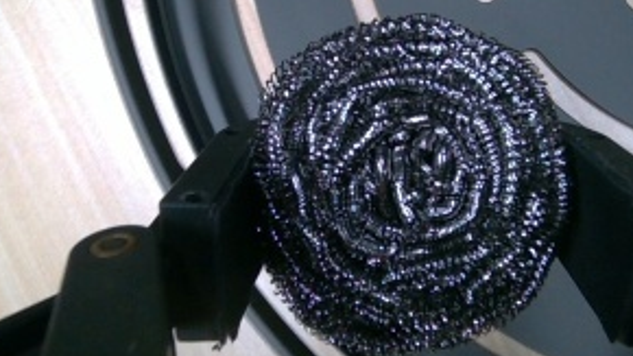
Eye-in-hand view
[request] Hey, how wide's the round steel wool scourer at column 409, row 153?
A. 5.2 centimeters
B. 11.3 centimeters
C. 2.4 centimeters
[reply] A. 5.2 centimeters
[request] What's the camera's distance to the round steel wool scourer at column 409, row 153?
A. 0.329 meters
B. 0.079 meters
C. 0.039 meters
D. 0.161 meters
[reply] B. 0.079 meters
